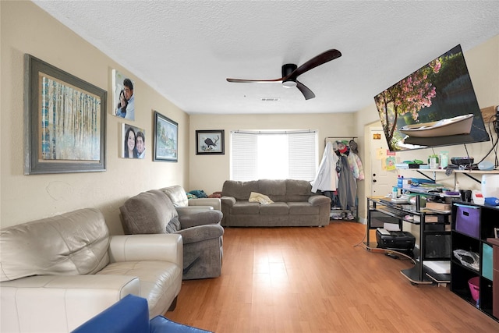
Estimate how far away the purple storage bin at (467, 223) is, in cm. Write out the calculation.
Endpoints: (468, 205), (468, 236)
Actual span ≈ 28.3 cm
Apparent span = 236 - 205 = 31 px
Focal length ≈ 230 px
Depth = focal length * actual span / apparent span = 230 * 28.3 / 31 = 210.0 cm
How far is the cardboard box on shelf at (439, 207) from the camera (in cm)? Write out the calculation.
Endpoints: (425, 205), (450, 208)
Actual span ≈ 27.0 cm
Apparent span = sqrt((450 - 425)^2 + (208 - 205)^2) = 25 px
Depth = focal length * actual span / apparent span = 230 * 27.0 / 25 = 248.4 cm
